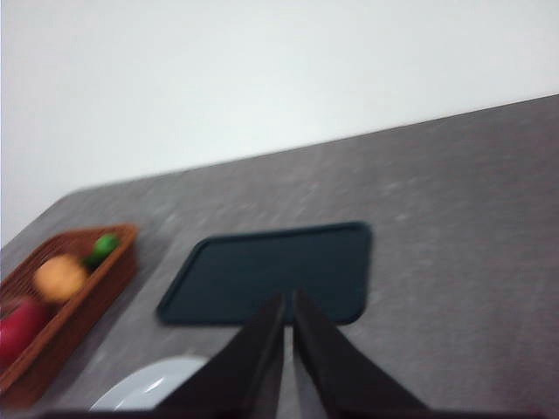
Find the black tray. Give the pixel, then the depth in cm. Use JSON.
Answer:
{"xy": [271, 271], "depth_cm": 50.0}

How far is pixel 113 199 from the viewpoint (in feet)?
2.869

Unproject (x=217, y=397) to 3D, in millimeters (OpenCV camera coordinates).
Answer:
(-12, 33, 69)

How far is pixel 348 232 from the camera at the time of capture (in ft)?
1.679

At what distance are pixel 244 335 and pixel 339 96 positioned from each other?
671mm

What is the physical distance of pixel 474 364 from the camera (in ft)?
1.069

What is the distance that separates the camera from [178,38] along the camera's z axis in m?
0.722

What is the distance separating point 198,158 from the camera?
2.826 feet

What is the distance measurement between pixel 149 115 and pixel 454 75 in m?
0.590

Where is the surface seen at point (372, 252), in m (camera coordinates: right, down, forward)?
(0.103, 0.053, 0.471)

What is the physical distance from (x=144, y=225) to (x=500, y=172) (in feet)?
1.909

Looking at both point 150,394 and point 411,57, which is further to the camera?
point 411,57

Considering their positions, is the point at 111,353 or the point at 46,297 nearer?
the point at 111,353

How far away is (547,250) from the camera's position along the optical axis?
39.4 centimetres

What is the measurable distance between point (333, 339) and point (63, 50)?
0.901 m

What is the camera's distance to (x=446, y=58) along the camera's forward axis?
63.7 centimetres

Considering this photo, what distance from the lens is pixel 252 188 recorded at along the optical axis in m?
0.703

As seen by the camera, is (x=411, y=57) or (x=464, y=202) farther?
(x=411, y=57)
